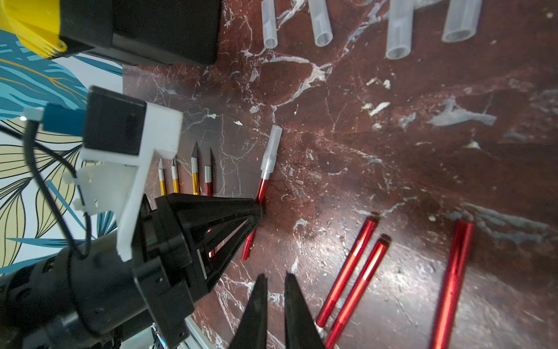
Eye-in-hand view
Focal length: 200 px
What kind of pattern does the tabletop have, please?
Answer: Marble-like pale veins
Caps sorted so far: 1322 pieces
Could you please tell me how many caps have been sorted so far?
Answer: So far, 1322 pieces have been sorted.
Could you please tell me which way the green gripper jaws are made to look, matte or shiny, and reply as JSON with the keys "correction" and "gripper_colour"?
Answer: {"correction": "The gripper jaws are not green; they are black.", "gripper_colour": "black"}
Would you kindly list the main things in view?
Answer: In view are a robotic gripper with a cable, slim red rods, translucent tubes, several thin pointed tools, a yellow and black object and a leafy patterned fabric on or beside the table.
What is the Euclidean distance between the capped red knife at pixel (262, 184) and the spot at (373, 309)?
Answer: 12.7cm
